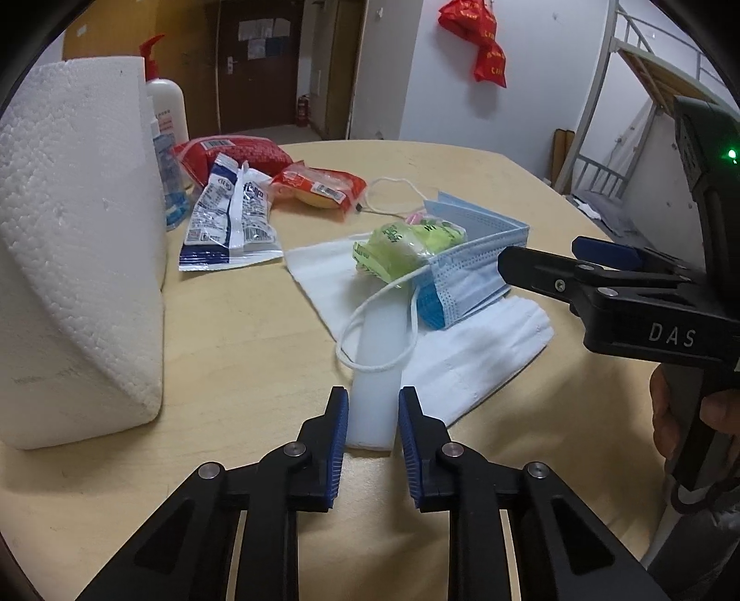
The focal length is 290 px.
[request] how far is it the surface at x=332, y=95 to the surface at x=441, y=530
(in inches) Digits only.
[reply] 120.3
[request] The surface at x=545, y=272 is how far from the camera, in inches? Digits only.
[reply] 4.0
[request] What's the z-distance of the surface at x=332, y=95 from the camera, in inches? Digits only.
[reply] 82.5
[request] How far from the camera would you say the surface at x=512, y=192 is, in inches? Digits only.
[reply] 13.3
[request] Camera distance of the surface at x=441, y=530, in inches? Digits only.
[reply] 3.8
